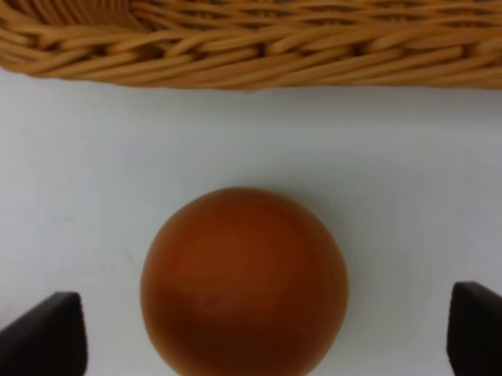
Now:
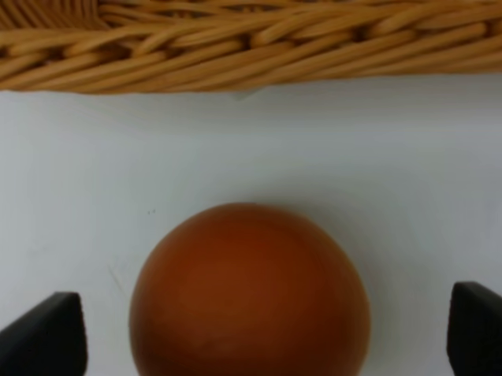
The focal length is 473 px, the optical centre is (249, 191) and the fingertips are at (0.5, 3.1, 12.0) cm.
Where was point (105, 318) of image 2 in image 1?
[116, 286]
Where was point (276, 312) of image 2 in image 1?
[265, 277]
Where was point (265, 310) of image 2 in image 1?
[256, 276]
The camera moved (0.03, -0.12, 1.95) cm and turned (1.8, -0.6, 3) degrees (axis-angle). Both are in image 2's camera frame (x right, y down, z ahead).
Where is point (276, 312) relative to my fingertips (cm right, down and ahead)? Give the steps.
Match in image 1: (265, 277)
Lens distortion: small
Corrected for the turn = (265, 277) rotated by (-1.8, 0.6, -3) degrees = (275, 291)
Parallax in y = 291 - 312 = -21 px
Pixels from centre = 291 - 191 = 100 px
Depth = (focal length · move down - pixels from centre · move ahead) / parallax = (473 · (-0.12) - 100 · 1.95) / (-21) = (-56.76 - 195) / (-21) = -251.76 / (-21) = 12.0 cm
Right of the camera = (x - centre x) · depth / focal length = (276 - 249) · 12.0 / 473 = 0.7 cm
Down from the camera = (y - centre y) · depth / focal length = (312 - 191) · 12.0 / 473 = 3.1 cm
Offset = (right, down, depth) - fingertips = (0.7, 3.1, 12.0) - (0.5, 3.1, 12.0) = (0.2, 0.0, 0.0) cm
Would the fingertips close on that exact spot? yes
